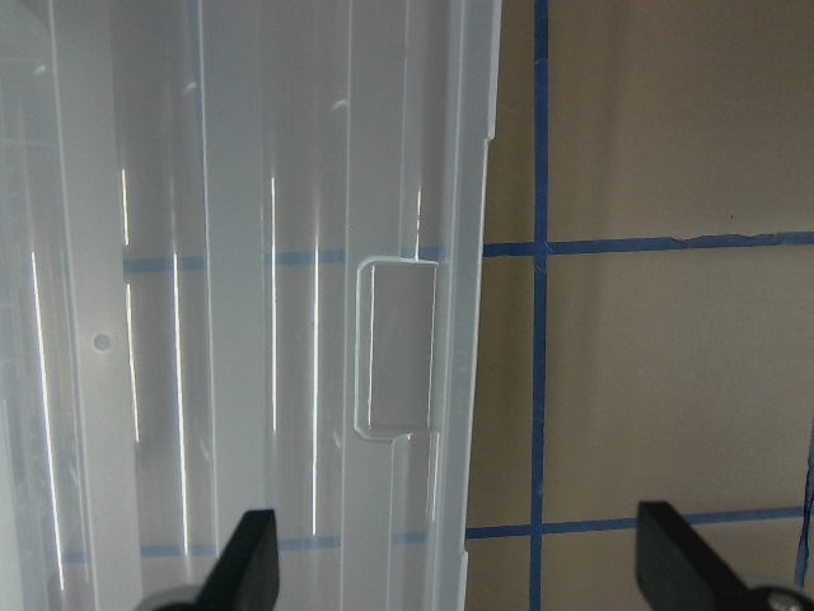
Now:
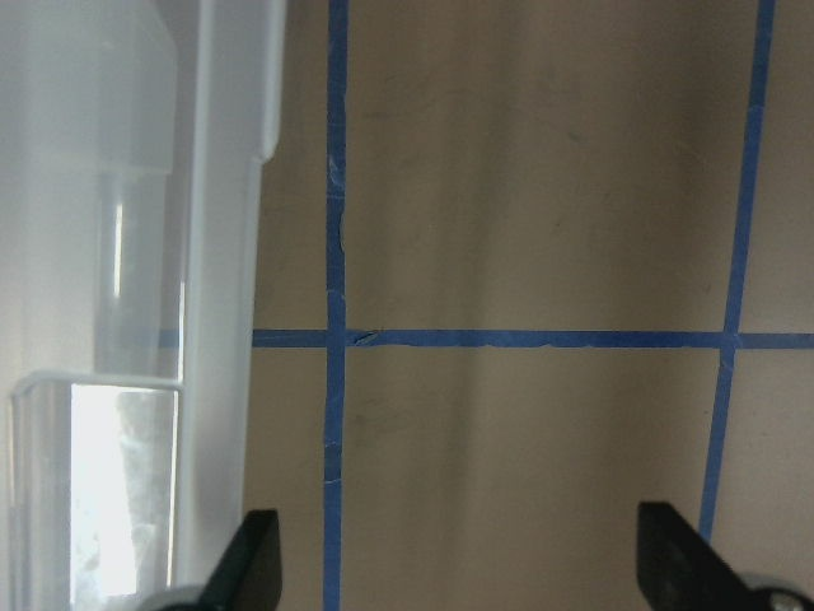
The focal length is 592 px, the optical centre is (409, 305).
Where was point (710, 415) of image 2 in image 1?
[532, 309]
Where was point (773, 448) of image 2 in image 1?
[591, 335]
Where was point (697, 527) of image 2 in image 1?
[533, 400]
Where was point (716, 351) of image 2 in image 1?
[531, 258]
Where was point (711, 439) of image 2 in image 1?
[535, 329]
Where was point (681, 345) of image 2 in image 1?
[500, 254]
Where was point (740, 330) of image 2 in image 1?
[549, 240]
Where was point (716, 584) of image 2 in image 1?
on the gripper
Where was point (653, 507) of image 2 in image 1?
on the gripper
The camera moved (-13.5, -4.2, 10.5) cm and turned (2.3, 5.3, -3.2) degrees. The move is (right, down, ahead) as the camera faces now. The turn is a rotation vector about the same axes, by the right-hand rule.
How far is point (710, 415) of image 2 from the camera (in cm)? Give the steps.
Same point in image 1: (532, 309)
Lens distortion: small
Without the rotation = (532, 309) rotated by (-2.3, -5.3, 3.2) degrees = (475, 338)
Shift in x = 475 - 710 = -235 px
Pixels from centre = 475 - 409 = 66 px
Depth = (focal length · move right - pixels from centre · move ahead) / shift = (592 · (-13.5) - 66 · 10.5) / (-235) = (-7992 - 693) / (-235) = -8685 / (-235) = 37.0 cm
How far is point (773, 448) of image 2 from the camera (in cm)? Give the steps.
Same point in image 1: (591, 335)
Lens distortion: small
Without the rotation = (591, 335) rotated by (-2.3, -5.3, 3.2) degrees = (530, 366)
Shift in x = 530 - 773 = -243 px
Pixels from centre = 530 - 409 = 121 px
Depth = (focal length · move right - pixels from centre · move ahead) / shift = (592 · (-13.5) - 121 · 10.5) / (-243) = (-7992 - 1270.5) / (-243) = -9262.5 / (-243) = 38.1 cm
